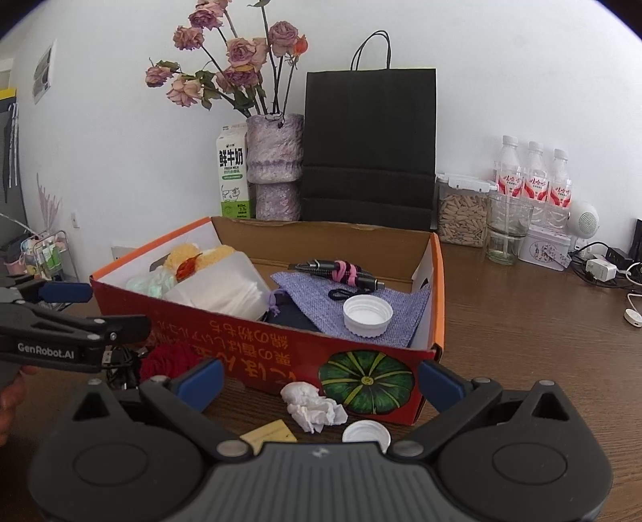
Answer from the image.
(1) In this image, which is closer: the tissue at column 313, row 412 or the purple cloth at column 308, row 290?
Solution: The tissue
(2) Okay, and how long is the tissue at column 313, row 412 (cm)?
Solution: ~4.1 centimetres
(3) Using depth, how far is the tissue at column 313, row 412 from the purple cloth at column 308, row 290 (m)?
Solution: ~0.123 metres
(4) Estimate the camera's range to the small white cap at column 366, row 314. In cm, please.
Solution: ~24.6 centimetres
